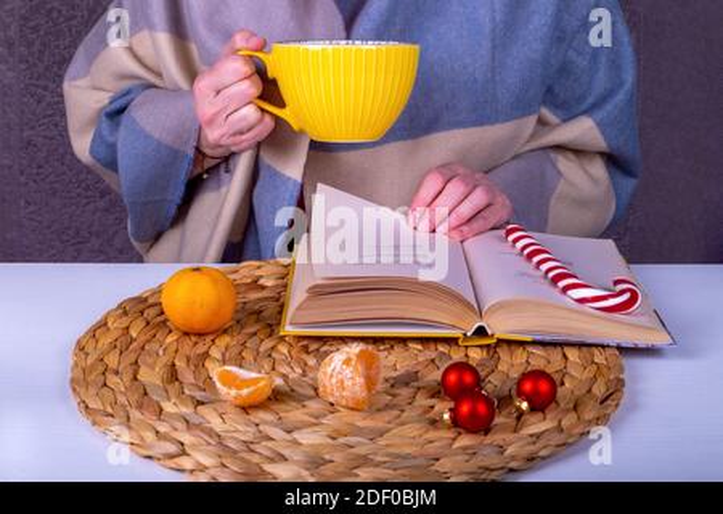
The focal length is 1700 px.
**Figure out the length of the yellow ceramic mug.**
0.14 meters

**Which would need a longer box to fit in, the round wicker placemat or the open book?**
The round wicker placemat

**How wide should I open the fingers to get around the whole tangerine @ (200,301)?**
0.06 meters

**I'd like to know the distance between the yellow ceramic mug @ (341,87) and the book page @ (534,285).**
0.22 meters

